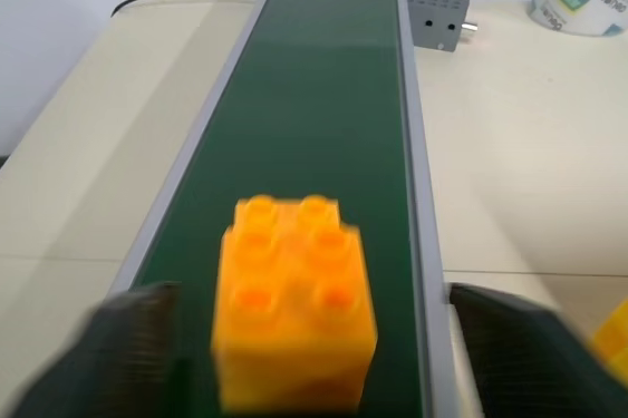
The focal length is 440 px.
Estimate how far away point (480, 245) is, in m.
0.24
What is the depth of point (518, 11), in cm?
44.5
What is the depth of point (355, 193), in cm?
14.7
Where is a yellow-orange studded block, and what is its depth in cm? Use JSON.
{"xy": [295, 320], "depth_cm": 8.3}
